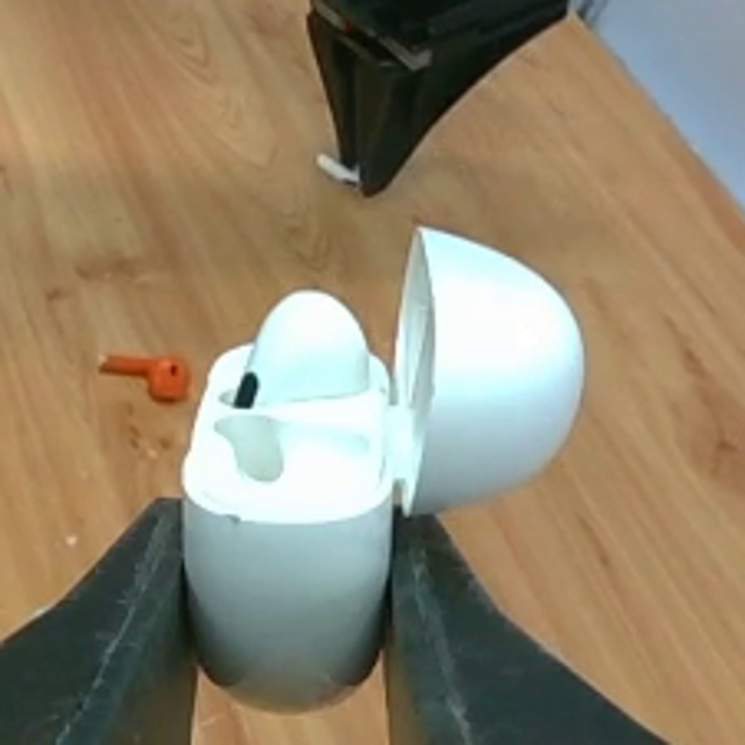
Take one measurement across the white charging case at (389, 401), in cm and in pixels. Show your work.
True span ≈ 4.8 cm
Opposite edges: (195, 629), (510, 261)
Apparent span = √((510 − 195)² + (629 − 261)²) = 484 px
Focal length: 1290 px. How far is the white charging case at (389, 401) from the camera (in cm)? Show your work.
Distance from the camera = focal length × true span ÷ apparent span = 1290 × 4.8 ÷ 484 = 12.8 cm
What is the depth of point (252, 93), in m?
0.649
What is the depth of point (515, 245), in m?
0.640
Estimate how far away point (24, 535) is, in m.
0.396
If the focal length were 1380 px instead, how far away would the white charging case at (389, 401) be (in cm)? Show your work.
Distance from the camera = focal length × true span ÷ apparent span = 1380 × 4.8 ÷ 484 = 13.7 cm
